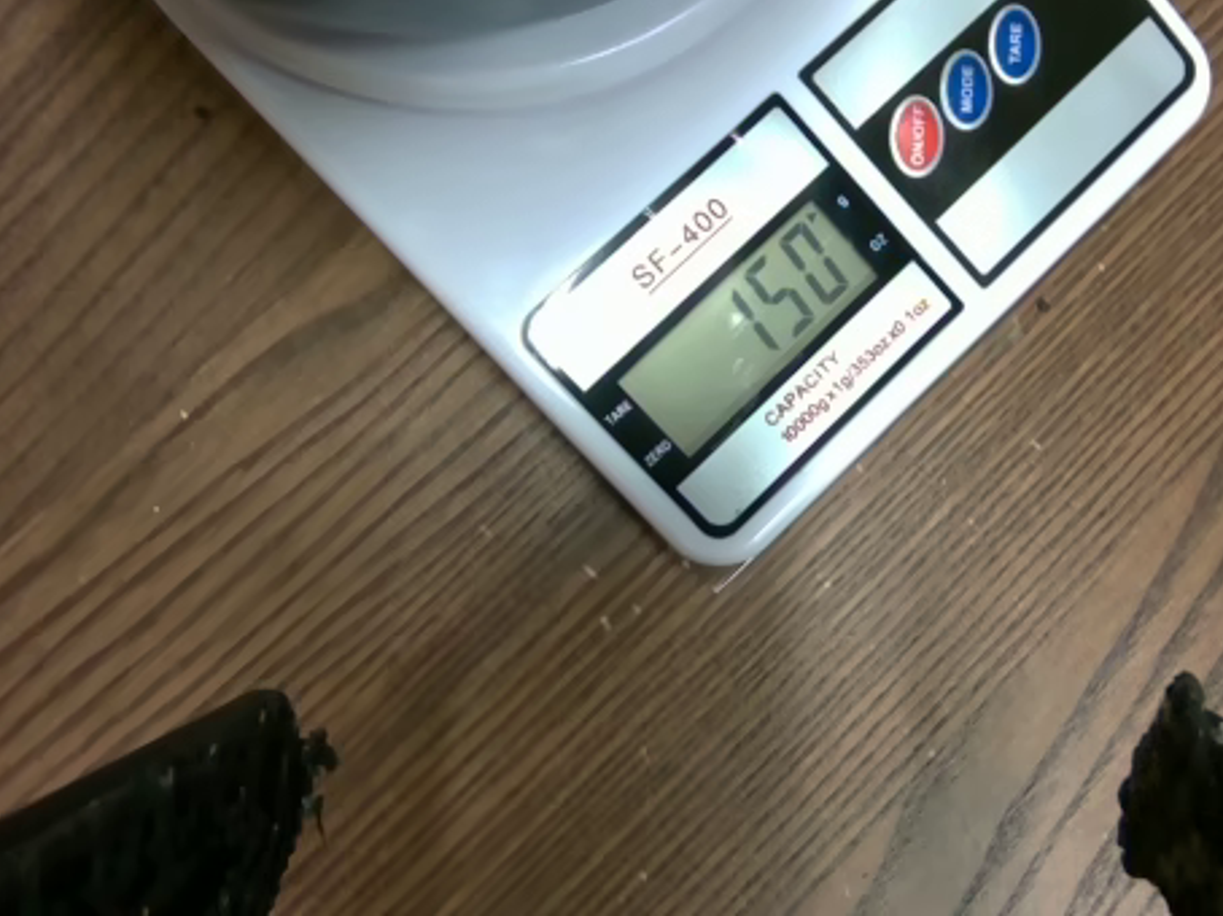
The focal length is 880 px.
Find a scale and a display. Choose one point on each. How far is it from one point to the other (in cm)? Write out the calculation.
Scale: pixel (728, 187), depth ≈ 16.6 cm
Display: pixel (796, 284), depth ≈ 16.8 cm
Offset in the image plane ≈ 2.2 cm
Depth offset = 16.8 - 16.6 = 0.2 cm
Total distance = √(offset in the image plane² + depth offset²) = √(2.2² + 0.2²) = 2.2 cm
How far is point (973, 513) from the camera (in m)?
0.186
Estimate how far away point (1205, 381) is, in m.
0.193
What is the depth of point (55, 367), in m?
0.173
